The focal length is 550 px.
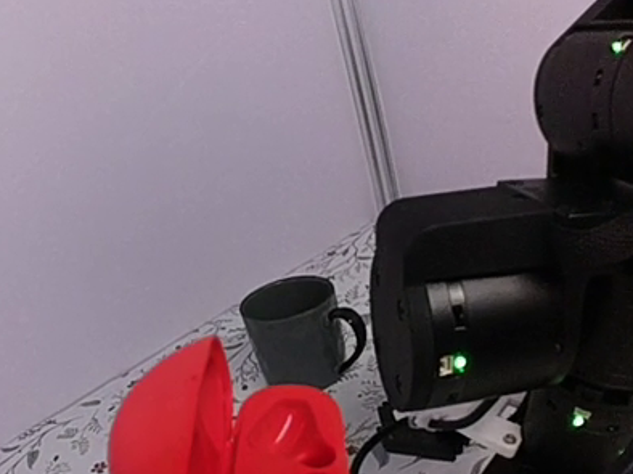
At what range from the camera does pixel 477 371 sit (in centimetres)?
15.9

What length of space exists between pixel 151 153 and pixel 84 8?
192 millimetres

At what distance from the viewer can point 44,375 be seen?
1.782ft

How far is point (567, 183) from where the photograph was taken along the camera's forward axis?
184 mm

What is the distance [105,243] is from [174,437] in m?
0.560

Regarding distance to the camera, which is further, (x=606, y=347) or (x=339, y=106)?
(x=339, y=106)

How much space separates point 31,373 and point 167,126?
0.333 metres

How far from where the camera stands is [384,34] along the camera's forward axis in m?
0.837

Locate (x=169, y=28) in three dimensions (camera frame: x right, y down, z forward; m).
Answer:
(-0.179, -0.262, 0.633)

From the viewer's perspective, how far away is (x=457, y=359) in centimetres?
15.7

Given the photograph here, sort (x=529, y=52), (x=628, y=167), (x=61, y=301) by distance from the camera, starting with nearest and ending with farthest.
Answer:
1. (x=628, y=167)
2. (x=61, y=301)
3. (x=529, y=52)

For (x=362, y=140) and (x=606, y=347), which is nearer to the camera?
(x=606, y=347)

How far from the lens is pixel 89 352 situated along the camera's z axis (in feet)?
1.917

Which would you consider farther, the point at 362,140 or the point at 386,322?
the point at 362,140

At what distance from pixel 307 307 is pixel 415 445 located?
0.277m

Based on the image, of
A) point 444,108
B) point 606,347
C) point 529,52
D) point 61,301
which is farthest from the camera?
point 444,108

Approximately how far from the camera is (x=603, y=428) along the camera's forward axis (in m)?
0.189

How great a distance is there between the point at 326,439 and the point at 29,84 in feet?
1.830

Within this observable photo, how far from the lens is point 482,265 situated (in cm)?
16.2

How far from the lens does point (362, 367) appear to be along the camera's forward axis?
0.525 metres

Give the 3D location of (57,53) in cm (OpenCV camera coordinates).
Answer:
(-28.0, -20.5, 53.3)

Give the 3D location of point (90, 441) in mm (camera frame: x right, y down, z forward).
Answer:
(-226, 203, 491)

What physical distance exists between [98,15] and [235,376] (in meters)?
0.437
